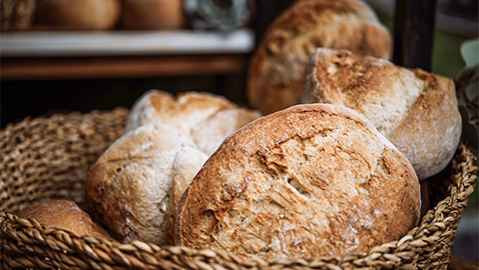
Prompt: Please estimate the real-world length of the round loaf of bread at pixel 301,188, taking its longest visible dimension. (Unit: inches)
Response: 8.7

